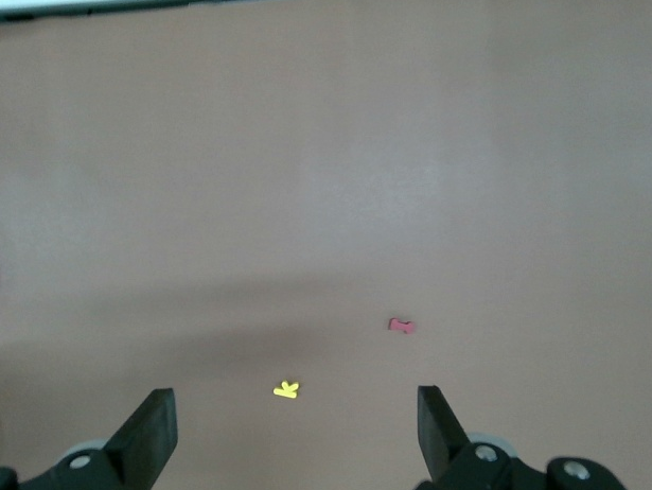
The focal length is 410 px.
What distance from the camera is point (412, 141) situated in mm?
572

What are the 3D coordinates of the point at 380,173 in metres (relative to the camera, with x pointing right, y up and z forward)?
(0.076, 0.100, 0.575)

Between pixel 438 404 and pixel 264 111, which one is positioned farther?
pixel 264 111

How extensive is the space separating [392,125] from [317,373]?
0.368 metres

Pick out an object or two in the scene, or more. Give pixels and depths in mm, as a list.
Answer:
- tiny yellow letter [285,388]: 590 mm
- tiny red letter [403,327]: 581 mm

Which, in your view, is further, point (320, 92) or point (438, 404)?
point (320, 92)

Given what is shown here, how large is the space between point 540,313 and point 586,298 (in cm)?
6.9

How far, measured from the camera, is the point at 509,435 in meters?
0.588

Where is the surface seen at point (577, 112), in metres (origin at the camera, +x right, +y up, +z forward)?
(0.349, 0.183, 0.564)

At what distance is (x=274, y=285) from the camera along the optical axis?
586mm

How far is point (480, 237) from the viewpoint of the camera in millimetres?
576

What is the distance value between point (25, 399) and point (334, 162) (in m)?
0.572

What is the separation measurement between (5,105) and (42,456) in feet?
1.698

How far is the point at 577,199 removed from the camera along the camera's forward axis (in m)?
0.570

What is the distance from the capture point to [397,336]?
0.585 m

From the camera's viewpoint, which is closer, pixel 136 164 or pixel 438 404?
pixel 438 404

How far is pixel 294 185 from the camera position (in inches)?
22.77

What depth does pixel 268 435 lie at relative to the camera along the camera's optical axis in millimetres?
596
